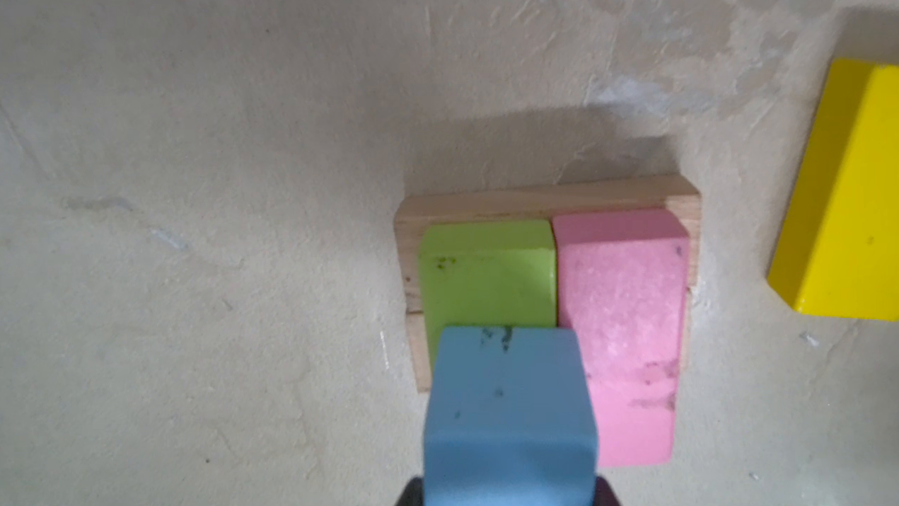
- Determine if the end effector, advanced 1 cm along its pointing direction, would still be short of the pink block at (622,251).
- Yes.
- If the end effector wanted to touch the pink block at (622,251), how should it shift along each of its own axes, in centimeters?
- Right by 2.5 cm; up by 3.1 cm; forward by 2.3 cm.
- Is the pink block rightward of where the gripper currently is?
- Yes.
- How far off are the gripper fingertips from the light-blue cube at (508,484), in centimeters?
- Roughly 1.5 cm.
